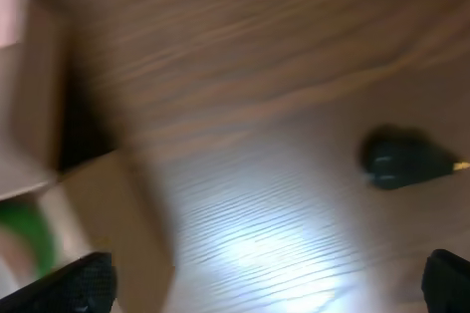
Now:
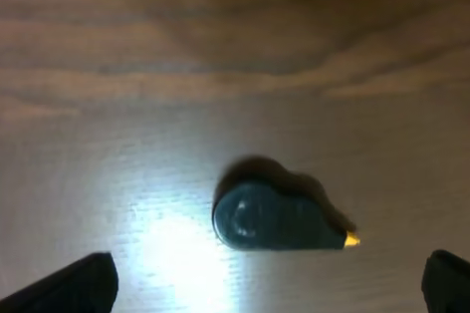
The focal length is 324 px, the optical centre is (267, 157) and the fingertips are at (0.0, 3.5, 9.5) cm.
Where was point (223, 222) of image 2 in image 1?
[371, 174]
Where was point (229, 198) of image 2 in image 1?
[370, 158]
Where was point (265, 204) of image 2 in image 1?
[394, 156]
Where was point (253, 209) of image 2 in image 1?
[388, 161]
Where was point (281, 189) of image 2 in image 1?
[402, 143]
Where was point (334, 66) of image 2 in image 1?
[419, 47]
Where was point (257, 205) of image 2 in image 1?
[389, 157]
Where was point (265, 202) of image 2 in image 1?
[394, 154]
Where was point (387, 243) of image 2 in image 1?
out of view
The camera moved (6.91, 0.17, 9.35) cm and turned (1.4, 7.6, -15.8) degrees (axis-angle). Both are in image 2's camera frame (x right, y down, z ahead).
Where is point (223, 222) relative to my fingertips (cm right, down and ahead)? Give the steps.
Match in image 1: (371, 174)
Lens distortion: small
Corrected for the turn = (371, 174) rotated by (-1.4, -7.6, 15.8) degrees = (317, 202)
Disparity in x = 317 - 223 = 94 px
Pixels from centre = 317 - 267 = 50 px
Depth = (focal length * move right - pixels from centre * move ahead) / disparity = (324 * 6.91 - 50 * 9.35) / 94 = (2238.84 - 467.5) / 94 = 1771.34 / 94 = 18.8 cm
Right of the camera = (x - centre x) * depth / focal length = (223 - 267) * 18.8 / 324 = -2.6 cm
Down from the camera = (y - centre y) * depth / focal length = (222 - 157) * 18.8 / 324 = 3.8 cm
Offset = (right, down, depth) - fingertips = (-2.6, 3.8, 18.8) - (0.0, 3.5, 9.5) = (-2.6, 0.3, 9.3) cm
Would closing now pinch that exact spot? no
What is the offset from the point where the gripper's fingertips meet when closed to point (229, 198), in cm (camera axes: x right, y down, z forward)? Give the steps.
Match in image 1: (370, 158)
Lens distortion: small
Corrected for the turn = (370, 158) rotated by (-1.4, -7.6, 15.8) degrees = (320, 187)
Disparity in x = 320 - 229 = 91 px
Pixels from centre = 320 - 267 = 53 px
Depth = (focal length * move right - pixels from centre * move ahead) / disparity = (324 * 6.91 - 53 * 9.35) / 91 = (2238.84 - 495.55) / 91 = 1743.29 / 91 = 19.2 cm
Right of the camera = (x - centre x) * depth / focal length = (229 - 267) * 19.2 / 324 = -2.3 cm
Down from the camera = (y - centre y) * depth / focal length = (198 - 157) * 19.2 / 324 = 2.4 cm
Offset = (right, down, depth) - fingertips = (-2.3, 2.4, 19.2) - (0.0, 3.5, 9.5) = (-2.3, -1.1, 9.7) cm
Would closing now pinch that exact spot? no
